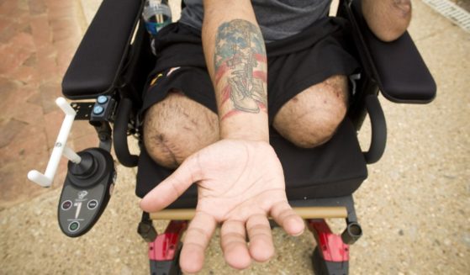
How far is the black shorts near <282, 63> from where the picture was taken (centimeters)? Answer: 86.7 centimeters
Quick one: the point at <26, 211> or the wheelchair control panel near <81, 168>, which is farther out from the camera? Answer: the point at <26, 211>
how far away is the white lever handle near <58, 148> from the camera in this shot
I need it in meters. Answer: 0.709 meters
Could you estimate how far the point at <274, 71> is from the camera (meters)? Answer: 0.863 meters
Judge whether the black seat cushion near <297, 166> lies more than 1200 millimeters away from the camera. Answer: no
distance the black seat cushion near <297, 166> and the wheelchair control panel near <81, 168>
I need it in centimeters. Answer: 40.2 centimeters
